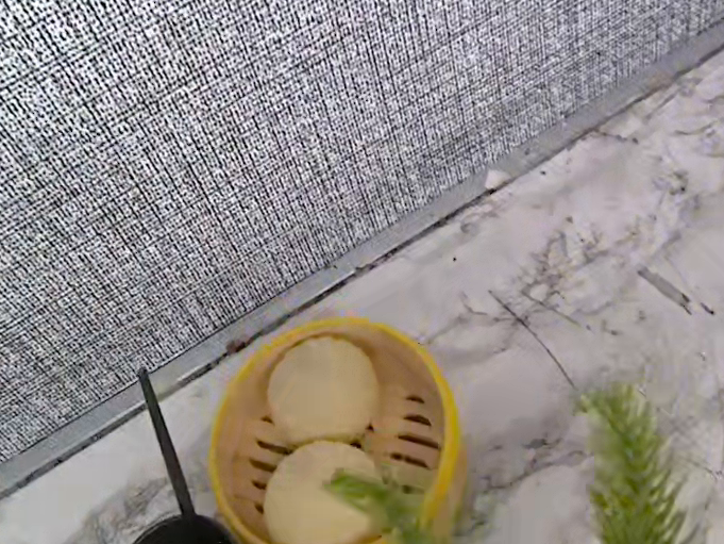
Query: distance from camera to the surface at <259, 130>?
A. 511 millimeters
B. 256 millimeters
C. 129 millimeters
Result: A.
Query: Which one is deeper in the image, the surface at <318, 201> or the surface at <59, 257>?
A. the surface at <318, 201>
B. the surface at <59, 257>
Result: A.
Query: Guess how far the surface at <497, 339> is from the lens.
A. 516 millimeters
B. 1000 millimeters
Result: A.
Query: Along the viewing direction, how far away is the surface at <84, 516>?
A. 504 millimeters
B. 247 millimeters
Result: A.
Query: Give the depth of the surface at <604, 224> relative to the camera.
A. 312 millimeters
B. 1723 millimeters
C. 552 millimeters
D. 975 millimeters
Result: C.
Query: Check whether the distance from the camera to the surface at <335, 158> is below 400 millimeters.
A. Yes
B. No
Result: B.
